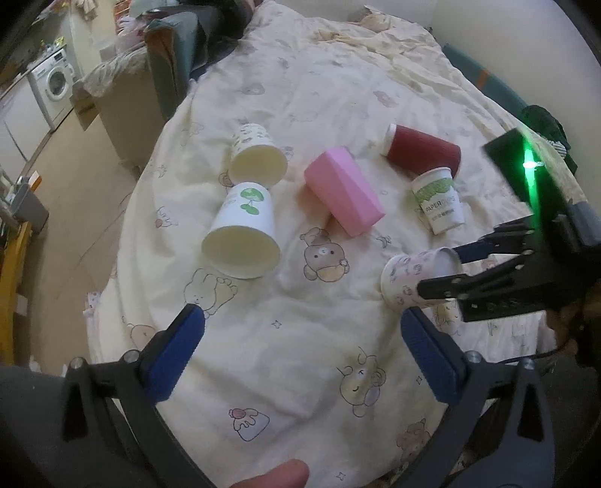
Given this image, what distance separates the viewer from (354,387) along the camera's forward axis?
6.71 inches

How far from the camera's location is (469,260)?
188 mm

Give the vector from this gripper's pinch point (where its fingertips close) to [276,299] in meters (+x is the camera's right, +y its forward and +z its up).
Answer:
(-0.025, 0.094, -0.024)

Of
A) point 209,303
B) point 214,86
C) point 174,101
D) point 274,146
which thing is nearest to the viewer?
point 209,303

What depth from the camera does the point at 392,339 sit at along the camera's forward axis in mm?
211

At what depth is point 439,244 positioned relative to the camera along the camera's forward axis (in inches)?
11.59

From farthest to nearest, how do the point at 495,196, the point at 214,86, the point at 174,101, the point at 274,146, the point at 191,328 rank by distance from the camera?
1. the point at 174,101
2. the point at 495,196
3. the point at 214,86
4. the point at 274,146
5. the point at 191,328

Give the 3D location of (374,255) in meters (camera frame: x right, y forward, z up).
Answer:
(0.088, 0.269, -0.018)

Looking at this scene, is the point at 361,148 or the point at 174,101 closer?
the point at 361,148

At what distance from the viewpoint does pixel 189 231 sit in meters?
0.21

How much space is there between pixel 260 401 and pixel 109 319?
16.9 cm

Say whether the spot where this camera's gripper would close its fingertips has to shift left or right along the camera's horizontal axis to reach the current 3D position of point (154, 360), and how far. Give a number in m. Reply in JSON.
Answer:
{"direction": "left", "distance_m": 0.051}

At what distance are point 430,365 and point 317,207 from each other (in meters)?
0.23

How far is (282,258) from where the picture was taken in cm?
24.6

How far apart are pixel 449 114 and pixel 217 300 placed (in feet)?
2.38

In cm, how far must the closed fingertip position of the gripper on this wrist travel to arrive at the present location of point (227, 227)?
8.8

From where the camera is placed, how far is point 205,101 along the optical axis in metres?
0.30

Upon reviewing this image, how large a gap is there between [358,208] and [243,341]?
17.6 cm

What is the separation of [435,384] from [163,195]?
272 millimetres

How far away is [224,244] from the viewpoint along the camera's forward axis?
0.637 feet

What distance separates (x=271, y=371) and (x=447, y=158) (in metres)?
0.37

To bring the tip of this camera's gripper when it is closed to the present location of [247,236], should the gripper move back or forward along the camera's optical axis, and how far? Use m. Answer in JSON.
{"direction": "forward", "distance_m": 0.057}

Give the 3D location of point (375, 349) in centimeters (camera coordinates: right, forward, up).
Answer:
(7.0, 19.4, -10.3)

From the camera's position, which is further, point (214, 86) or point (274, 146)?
point (214, 86)

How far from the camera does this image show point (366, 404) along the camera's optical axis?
0.17 meters

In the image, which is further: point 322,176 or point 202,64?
point 202,64

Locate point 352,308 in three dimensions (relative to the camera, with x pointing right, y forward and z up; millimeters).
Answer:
(51, 223, -68)
